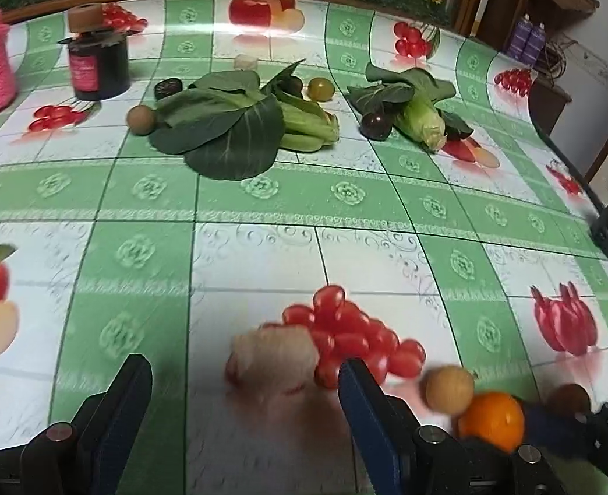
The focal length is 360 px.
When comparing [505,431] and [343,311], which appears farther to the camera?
[343,311]

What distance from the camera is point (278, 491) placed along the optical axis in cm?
11.4

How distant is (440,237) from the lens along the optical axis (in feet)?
0.760

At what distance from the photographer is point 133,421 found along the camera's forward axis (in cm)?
8.5

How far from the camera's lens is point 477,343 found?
0.595 ft

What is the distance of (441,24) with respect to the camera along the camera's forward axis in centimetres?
109.5

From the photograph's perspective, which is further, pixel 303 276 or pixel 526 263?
pixel 526 263

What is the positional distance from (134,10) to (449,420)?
498 mm

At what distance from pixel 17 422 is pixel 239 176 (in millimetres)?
188

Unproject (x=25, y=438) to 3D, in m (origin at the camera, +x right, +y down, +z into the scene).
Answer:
(-0.110, 0.077, 0.097)

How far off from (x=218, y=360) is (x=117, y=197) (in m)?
0.119

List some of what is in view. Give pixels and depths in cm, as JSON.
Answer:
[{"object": "tangerine", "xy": [491, 420], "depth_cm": 12.7}, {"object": "dark plum", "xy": [377, 125], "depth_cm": 29.0}, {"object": "brown fruit", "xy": [141, 119], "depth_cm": 23.0}, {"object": "pale rough fruit", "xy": [275, 360], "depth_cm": 13.0}, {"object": "green fruit", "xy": [320, 89], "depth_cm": 31.9}]

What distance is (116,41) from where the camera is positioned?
0.249 m

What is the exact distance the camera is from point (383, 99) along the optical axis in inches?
11.40

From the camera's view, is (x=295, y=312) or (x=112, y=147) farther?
(x=112, y=147)

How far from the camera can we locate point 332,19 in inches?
15.21

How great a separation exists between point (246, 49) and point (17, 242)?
13.16 inches

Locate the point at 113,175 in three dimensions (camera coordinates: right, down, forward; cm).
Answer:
(-12.0, -4.9, 20.5)
